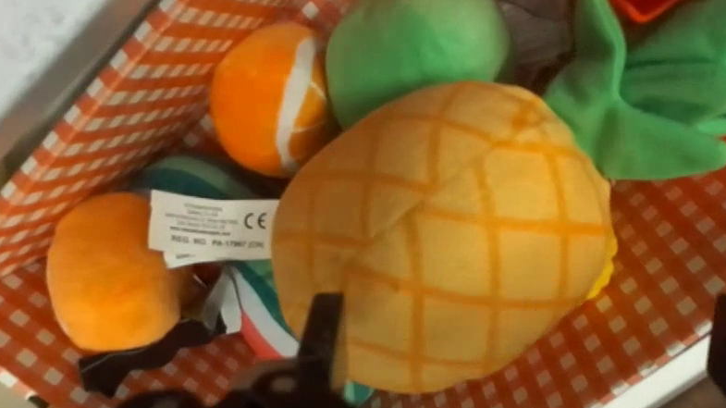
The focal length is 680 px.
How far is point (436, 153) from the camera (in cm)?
17.0
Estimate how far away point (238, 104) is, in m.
0.225
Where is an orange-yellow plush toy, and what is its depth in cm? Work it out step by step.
Pixel: (271, 117)
Edges: (211, 114), (325, 92)
Size in pixels = √((325 - 211)² + (114 - 92)²) = 116 px
True size ≈ 4.0 cm
Distance = focal length × true size / size in pixels = 680 × 4.0 / 116 = 23.4 cm
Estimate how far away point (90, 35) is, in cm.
12.4
